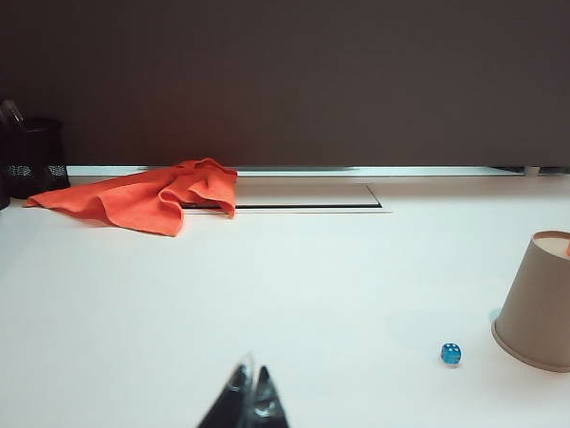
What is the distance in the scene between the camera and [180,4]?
0.59m

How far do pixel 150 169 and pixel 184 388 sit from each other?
0.46m

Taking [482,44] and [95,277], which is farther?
[482,44]

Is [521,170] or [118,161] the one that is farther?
[521,170]

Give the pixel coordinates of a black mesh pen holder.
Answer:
(31, 157)

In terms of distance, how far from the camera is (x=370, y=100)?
2.210 feet

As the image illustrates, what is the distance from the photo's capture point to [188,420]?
29.0 cm

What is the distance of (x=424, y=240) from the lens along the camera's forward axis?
535 mm

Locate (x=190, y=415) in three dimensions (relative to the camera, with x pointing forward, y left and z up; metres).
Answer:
(0.294, 0.064, -0.136)

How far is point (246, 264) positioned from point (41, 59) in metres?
0.43

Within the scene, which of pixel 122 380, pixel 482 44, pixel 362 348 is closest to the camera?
pixel 122 380

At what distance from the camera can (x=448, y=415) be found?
0.977ft

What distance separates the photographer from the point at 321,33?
622mm

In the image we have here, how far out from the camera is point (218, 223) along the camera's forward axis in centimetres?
56.3

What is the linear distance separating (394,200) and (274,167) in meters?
0.21

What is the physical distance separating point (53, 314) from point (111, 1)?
42.1 cm

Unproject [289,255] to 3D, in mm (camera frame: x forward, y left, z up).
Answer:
(492, -5, -48)

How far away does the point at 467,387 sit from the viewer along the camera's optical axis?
0.32m
